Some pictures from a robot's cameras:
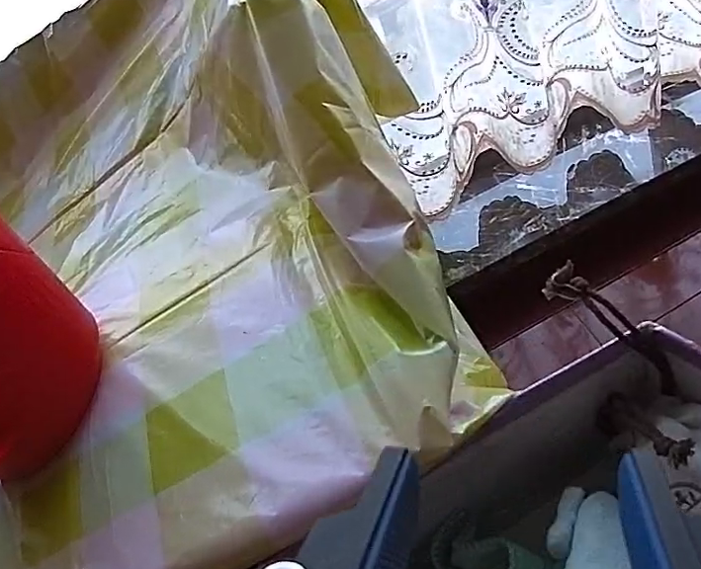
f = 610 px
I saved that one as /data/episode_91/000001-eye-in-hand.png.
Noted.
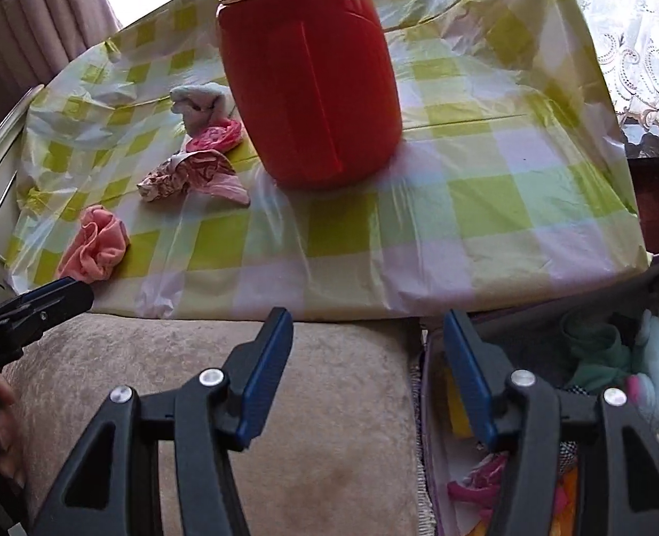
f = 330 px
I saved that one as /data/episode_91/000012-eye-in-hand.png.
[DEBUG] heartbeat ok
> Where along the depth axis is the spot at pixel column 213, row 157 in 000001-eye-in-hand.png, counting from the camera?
The spot at pixel column 213, row 157 in 000001-eye-in-hand.png sits about 49.5 cm away.
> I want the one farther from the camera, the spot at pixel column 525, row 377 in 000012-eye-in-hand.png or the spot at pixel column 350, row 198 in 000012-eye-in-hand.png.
It would be the spot at pixel column 350, row 198 in 000012-eye-in-hand.png.
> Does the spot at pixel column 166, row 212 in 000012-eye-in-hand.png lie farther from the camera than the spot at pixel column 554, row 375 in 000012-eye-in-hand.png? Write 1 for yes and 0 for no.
1
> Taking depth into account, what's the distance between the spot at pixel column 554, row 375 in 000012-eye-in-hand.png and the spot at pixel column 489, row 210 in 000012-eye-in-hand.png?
It's about 15.7 cm.
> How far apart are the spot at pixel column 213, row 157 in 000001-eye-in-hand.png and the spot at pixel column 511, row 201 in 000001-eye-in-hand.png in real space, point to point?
About 77.0 cm, straight-line.
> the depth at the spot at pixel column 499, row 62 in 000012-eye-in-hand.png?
Maybe 29.8 cm.
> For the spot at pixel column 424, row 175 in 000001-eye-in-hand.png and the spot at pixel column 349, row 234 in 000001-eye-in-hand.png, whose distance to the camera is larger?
That would be the spot at pixel column 424, row 175 in 000001-eye-in-hand.png.
